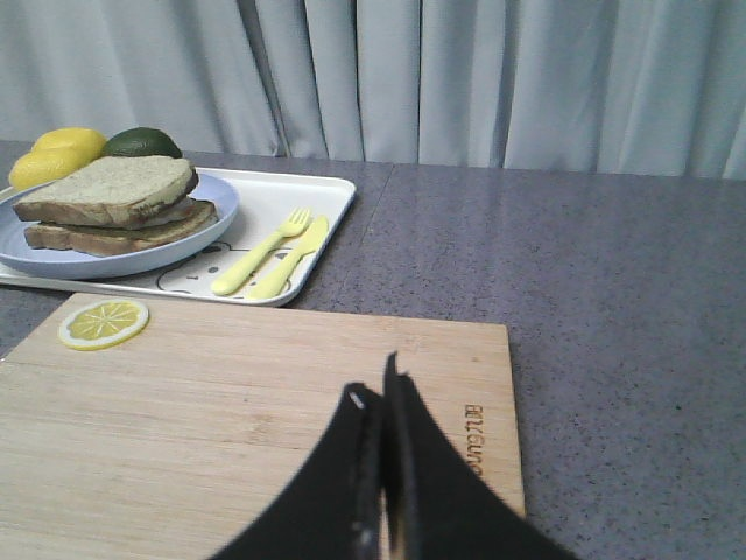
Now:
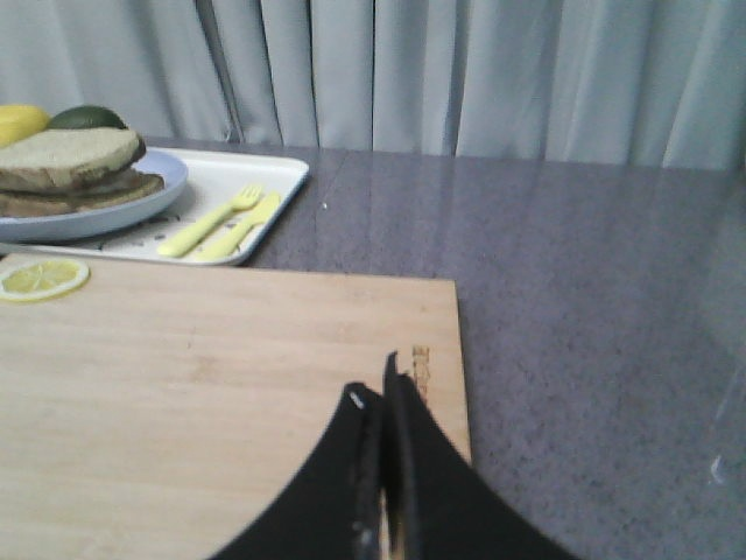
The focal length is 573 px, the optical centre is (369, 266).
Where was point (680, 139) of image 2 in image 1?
[744, 150]
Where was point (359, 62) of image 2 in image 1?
[406, 74]
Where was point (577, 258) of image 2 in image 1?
[634, 292]
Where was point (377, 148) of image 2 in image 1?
[423, 161]
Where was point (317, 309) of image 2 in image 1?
[369, 359]
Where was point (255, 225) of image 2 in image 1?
[305, 255]
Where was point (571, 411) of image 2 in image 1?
[629, 479]
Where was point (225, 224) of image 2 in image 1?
[276, 254]
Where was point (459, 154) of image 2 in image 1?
[508, 167]
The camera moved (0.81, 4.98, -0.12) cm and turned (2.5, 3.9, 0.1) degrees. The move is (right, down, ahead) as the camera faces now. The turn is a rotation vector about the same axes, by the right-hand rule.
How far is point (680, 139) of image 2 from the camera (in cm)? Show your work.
Same point in image 1: (744, 150)
Lens distortion: small
Corrected for the turn = (744, 150) rotated by (-2.5, -3.9, -0.1) degrees = (688, 179)
Parallax in y = 179 - 139 = 40 px
Pixels from centre = 179 - 266 = -87 px
Depth = (focal length * move down - pixels from centre * move ahead) / parallax = (573 * 4.98 - (-87) * (-0.12)) / 40 = (2853.54 - 10.44) / 40 = 2843.1 / 40 = 71.1 cm
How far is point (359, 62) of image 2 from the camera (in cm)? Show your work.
Same point in image 1: (406, 74)
Lens distortion: small
Corrected for the turn = (406, 74) rotated by (-2.5, -3.9, -0.1) degrees = (366, 102)
Parallax in y = 102 - 62 = 40 px
Pixels from centre = 102 - 266 = -164 px
Depth = (focal length * move down - pixels from centre * move ahead) / parallax = (573 * 4.98 - (-164) * (-0.12)) / 40 = (2853.54 - 19.68) / 40 = 2833.86 / 40 = 70.8 cm
